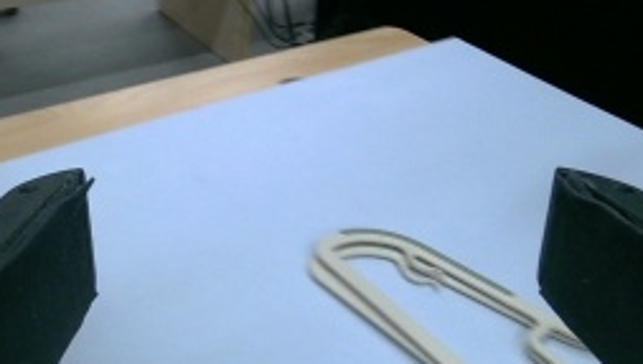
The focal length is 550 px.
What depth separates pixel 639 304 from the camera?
0.081 metres

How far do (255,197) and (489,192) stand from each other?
19.9 cm

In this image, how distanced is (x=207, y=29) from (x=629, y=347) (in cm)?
198.2

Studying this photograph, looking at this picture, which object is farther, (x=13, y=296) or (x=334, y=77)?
(x=334, y=77)

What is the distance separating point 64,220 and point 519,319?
345mm

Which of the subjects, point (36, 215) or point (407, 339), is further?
point (407, 339)

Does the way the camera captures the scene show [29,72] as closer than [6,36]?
Yes

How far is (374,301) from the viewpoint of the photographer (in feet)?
1.173

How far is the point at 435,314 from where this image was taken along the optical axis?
36.6 centimetres

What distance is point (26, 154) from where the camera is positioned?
17.67 inches

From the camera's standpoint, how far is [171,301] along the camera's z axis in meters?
0.334

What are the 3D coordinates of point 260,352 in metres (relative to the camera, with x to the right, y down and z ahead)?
(-0.036, 0.098, 0.318)

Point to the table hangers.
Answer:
[410, 332]

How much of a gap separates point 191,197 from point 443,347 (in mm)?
205

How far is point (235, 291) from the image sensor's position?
351 millimetres

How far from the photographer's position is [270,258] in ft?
1.242

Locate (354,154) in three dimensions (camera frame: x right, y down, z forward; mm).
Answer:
(27, -25, 495)

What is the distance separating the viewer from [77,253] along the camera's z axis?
0.283 ft
